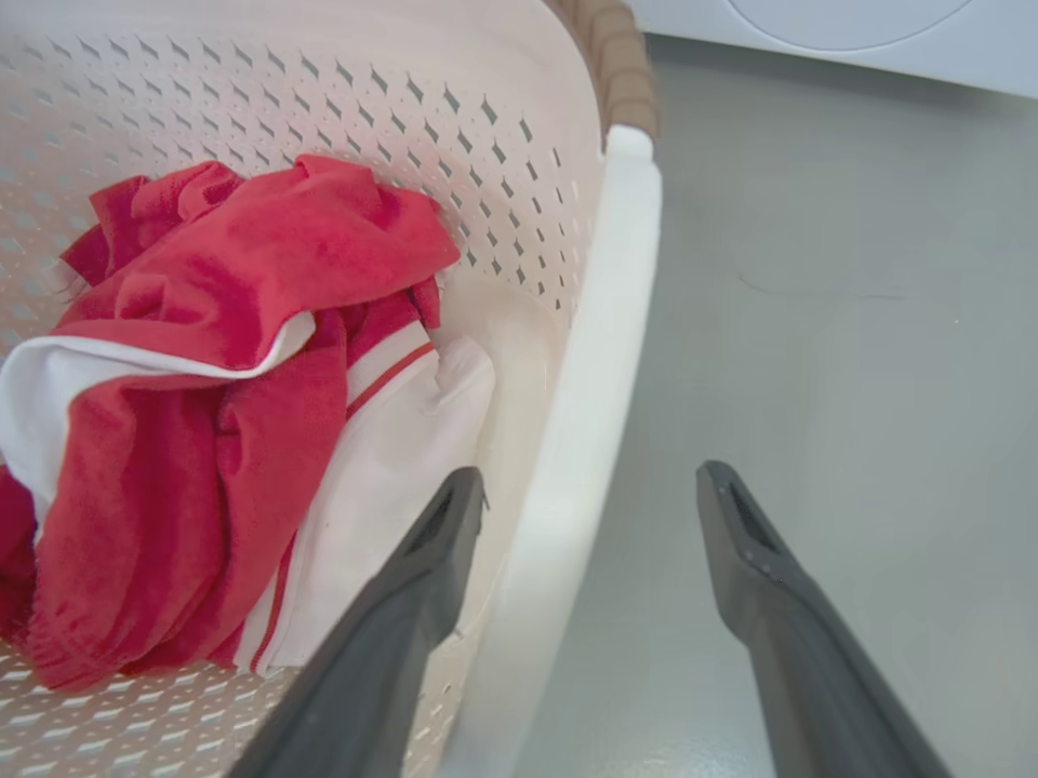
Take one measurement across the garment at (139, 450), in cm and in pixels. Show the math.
True size ~ 18.2 cm
Opposite edges: (17, 644), (325, 159)
Size in pixels = sqrt((325 - 17)**2 + (644 - 159)**2) = 575 px
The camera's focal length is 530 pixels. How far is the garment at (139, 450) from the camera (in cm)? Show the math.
Depth = focal length * true size / size in pixels = 530 * 18.2 / 575 = 16.8 cm
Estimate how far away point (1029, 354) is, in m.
0.238
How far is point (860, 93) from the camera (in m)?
0.255
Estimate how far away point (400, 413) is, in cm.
18.8
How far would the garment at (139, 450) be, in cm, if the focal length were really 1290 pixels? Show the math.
Depth = focal length * true size / size in pixels = 1290 * 18.2 / 575 = 40.8 cm
